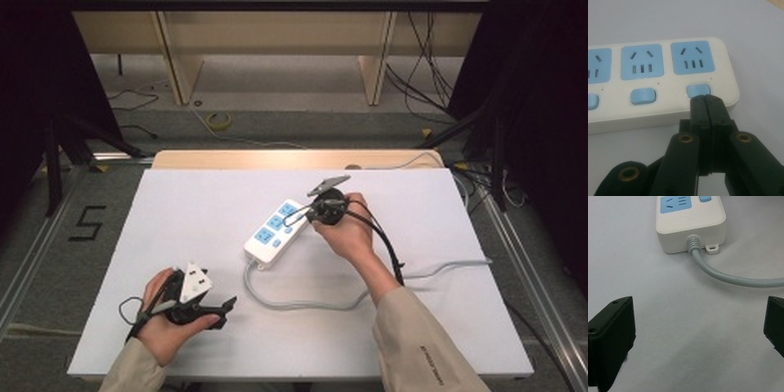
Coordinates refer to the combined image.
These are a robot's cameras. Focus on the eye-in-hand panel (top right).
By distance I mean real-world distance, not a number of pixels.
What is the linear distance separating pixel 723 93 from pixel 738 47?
0.280 feet

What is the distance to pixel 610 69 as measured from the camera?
0.144 metres

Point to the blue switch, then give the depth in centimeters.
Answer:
(698, 89), 14.0 centimeters

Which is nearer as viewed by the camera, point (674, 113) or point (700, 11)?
point (674, 113)

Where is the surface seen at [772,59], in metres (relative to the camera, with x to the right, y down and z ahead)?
(0.097, -0.043, 0.195)

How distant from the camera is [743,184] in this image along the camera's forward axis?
6.0 cm

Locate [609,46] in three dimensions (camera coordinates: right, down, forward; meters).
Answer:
(-0.066, -0.045, 0.154)

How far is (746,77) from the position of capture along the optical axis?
7.20 inches

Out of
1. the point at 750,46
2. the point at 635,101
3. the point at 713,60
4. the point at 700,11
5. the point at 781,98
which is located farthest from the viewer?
the point at 700,11

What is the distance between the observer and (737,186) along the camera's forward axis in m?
0.065

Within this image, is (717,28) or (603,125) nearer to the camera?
(603,125)

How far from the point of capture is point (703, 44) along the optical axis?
0.525 feet

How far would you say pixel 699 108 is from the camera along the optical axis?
0.094 meters

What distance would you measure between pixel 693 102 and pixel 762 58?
0.131 m

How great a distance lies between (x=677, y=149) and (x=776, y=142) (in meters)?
0.123

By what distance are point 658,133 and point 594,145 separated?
5.3cm

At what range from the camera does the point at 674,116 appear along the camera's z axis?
138mm

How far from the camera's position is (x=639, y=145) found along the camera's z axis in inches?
5.83
